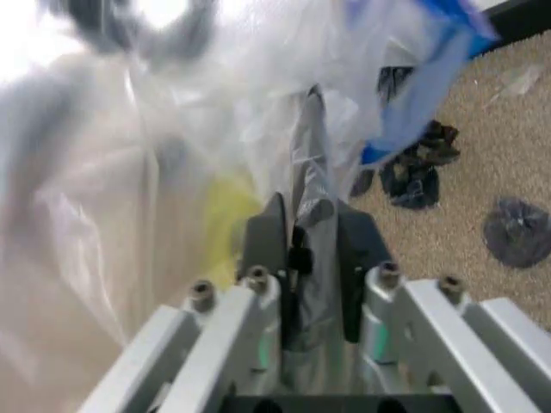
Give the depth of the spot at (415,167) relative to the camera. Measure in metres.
around 0.377 metres

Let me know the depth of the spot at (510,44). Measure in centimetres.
around 38.6 centimetres

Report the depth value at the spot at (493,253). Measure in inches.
around 12.0 inches

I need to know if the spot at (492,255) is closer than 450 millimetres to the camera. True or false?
true

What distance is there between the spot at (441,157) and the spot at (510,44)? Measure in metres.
around 0.164 metres

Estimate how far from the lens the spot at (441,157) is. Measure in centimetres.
around 36.7 centimetres

